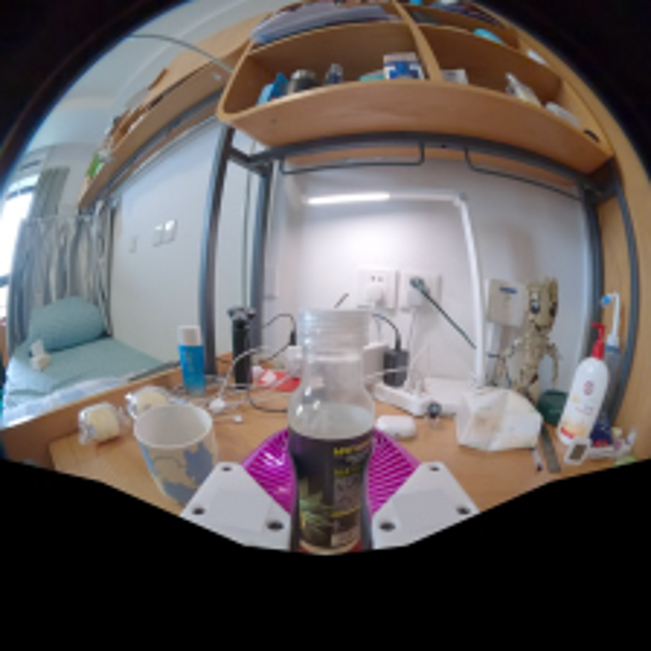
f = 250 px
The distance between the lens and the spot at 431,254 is 49 cm.
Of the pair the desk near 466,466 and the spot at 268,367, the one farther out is the spot at 268,367.
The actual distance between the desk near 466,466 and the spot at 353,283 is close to 43 cm.
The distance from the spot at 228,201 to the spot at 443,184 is 61 cm.
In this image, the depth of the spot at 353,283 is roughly 56 cm.
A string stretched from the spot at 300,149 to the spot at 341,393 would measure 51 cm.
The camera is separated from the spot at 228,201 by 68 cm.
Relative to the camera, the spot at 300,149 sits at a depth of 43 cm.
